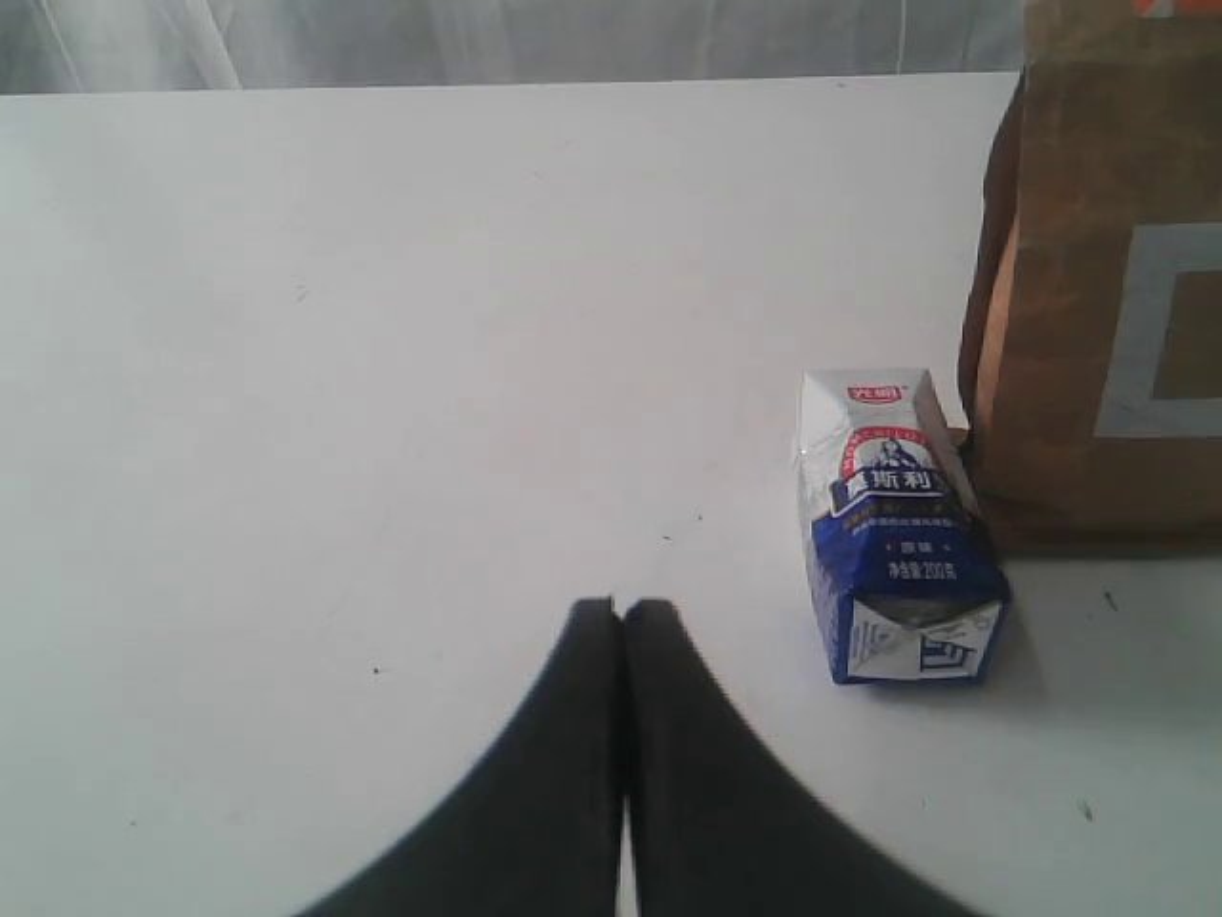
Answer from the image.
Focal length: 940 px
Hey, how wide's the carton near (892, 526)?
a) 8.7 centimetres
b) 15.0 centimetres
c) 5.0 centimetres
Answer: c
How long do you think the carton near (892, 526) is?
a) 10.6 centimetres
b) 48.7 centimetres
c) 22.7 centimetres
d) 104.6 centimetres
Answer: a
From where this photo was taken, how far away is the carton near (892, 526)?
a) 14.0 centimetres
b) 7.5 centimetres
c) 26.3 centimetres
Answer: c
